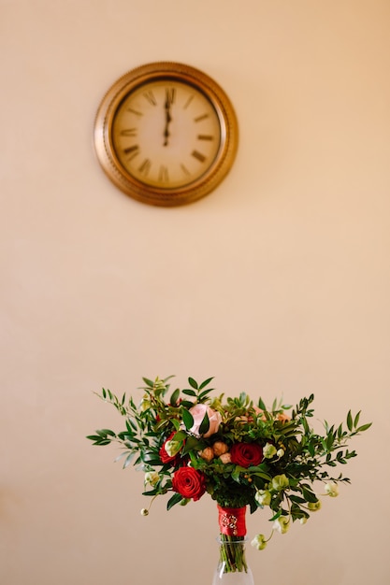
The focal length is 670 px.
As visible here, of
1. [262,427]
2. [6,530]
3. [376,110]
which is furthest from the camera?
[376,110]

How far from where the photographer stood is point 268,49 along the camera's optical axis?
2.66m

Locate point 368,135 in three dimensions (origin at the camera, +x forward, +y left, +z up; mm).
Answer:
(2725, -711, 644)

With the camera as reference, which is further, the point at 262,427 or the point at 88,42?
the point at 88,42

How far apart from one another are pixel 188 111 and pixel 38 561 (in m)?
1.71

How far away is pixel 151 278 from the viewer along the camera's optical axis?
8.14ft

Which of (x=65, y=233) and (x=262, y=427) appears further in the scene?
(x=65, y=233)

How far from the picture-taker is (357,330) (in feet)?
8.66

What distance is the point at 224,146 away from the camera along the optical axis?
2531mm

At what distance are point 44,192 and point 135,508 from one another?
46.6 inches

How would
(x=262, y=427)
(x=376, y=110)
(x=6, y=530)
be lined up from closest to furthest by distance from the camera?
(x=262, y=427) < (x=6, y=530) < (x=376, y=110)

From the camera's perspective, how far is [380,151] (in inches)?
107

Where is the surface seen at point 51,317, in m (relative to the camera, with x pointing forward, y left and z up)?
(2.39, 0.51, -0.09)

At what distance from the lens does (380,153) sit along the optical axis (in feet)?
8.95

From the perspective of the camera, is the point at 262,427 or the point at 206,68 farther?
the point at 206,68

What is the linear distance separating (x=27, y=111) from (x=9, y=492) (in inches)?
53.7

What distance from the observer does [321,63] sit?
2.71 metres

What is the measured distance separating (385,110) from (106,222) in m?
1.25

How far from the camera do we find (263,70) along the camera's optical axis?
265 cm

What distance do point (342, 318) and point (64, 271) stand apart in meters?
1.09

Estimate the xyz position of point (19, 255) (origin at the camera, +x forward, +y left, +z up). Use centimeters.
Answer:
(239, 63, 13)

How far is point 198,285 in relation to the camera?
8.27 feet

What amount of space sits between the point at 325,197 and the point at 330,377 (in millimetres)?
711
